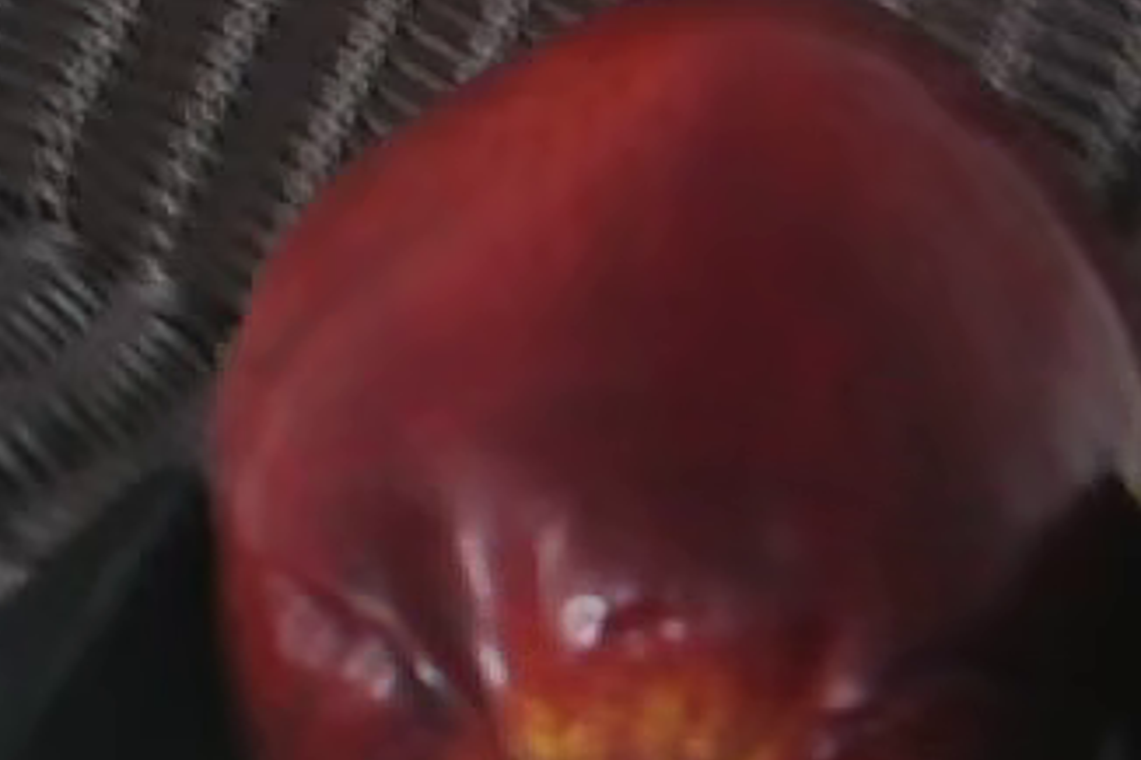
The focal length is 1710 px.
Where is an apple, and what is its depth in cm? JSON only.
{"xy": [687, 446], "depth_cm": 9.5}
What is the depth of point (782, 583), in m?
0.093
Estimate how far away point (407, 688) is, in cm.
9.4
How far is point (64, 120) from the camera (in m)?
0.317
